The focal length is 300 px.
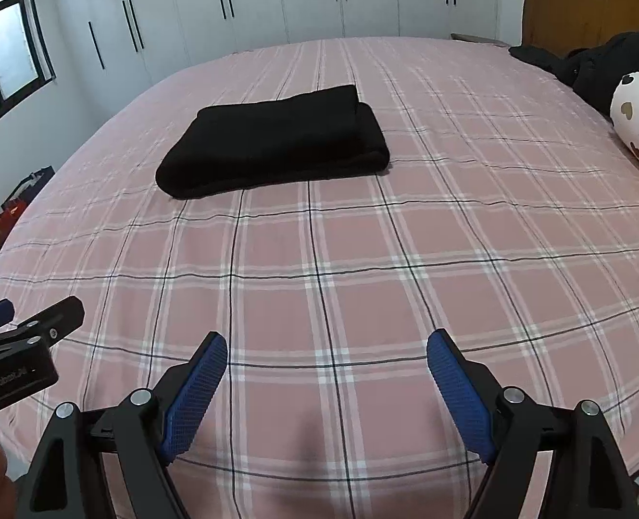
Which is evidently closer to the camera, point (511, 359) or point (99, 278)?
point (511, 359)

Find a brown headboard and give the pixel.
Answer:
(605, 2)

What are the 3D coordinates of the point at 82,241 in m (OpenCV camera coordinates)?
(-0.338, -0.025, 0.323)

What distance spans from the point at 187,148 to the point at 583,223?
1.677 ft

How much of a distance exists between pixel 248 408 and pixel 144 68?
104.26 inches

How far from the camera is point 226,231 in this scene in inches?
11.75

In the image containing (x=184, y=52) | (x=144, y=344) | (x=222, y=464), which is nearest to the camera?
(x=222, y=464)

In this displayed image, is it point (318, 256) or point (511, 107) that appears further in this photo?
point (511, 107)

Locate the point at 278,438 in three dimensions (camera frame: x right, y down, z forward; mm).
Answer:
(-29, 120, 172)

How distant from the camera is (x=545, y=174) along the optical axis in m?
0.320

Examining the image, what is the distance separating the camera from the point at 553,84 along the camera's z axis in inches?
23.68

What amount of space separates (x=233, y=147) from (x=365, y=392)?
1.012ft

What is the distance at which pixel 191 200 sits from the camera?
0.340m

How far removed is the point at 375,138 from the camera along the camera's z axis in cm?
34.1

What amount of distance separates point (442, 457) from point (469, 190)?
27.3 centimetres

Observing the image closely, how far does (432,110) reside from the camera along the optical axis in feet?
1.438

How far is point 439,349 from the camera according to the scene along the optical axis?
106mm

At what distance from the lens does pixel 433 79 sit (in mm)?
564
